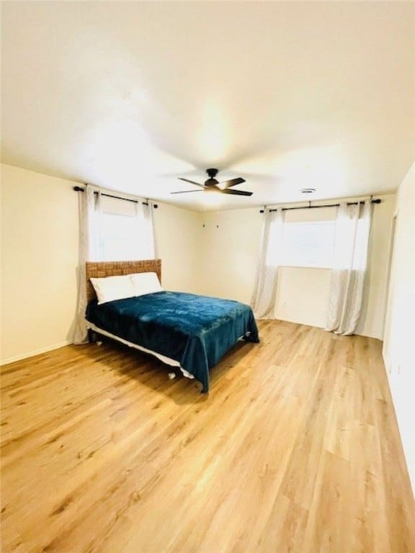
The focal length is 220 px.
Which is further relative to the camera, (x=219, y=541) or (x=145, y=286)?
(x=145, y=286)

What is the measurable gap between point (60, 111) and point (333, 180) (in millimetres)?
3010

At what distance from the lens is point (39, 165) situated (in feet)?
8.57

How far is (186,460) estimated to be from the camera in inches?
60.9

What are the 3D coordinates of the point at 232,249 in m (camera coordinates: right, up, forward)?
(0.60, 0.65, 5.29)

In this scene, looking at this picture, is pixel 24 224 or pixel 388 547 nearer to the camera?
pixel 388 547

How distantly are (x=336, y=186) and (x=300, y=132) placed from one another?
5.93ft

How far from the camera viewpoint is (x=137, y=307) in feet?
9.91

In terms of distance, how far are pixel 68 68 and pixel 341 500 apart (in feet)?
9.46

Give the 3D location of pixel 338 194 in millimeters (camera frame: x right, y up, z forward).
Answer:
(2132, 1338, 3578)

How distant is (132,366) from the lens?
2.76 meters

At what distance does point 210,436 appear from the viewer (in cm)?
175

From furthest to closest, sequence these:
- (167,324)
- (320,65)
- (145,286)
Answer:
(145,286) → (167,324) → (320,65)

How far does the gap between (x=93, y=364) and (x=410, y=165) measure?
4.27 metres

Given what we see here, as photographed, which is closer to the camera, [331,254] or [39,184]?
[39,184]

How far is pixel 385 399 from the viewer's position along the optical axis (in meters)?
2.23

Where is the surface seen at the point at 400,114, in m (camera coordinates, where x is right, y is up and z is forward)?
(1.29, 1.08, 1.47)

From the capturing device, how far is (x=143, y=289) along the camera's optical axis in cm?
385

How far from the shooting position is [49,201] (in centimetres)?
299

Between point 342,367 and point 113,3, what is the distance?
3.59 metres

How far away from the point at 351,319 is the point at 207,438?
10.7 feet

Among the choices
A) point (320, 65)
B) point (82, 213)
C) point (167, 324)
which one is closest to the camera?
point (320, 65)

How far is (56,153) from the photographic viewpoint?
7.39 ft
